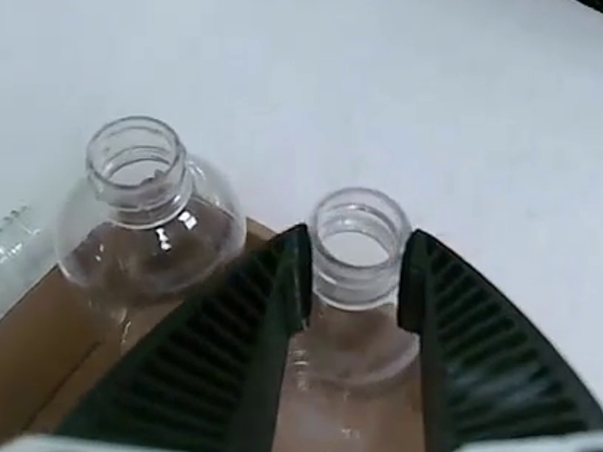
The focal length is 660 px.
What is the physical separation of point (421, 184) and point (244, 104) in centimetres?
9.1

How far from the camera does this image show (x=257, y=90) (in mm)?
317

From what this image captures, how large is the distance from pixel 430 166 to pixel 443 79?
6.2cm

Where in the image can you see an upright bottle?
(360, 264)

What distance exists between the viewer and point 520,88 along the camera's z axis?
13.14 inches

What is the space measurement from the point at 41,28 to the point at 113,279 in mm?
213

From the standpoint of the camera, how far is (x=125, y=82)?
31.2 cm

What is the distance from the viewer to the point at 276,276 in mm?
125

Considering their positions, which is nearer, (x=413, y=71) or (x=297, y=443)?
(x=297, y=443)

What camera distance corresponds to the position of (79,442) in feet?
0.275

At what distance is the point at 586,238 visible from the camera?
28.0 cm

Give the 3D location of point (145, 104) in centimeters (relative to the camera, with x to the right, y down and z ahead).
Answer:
(-6.9, -5.5, 30.5)

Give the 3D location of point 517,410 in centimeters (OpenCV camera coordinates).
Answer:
(2.9, 2.5, 8.8)

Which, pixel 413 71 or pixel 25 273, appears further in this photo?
pixel 413 71

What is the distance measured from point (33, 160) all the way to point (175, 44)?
0.092 meters

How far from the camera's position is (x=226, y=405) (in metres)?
0.094

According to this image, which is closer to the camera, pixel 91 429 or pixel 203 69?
pixel 91 429

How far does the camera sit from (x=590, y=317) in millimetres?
258
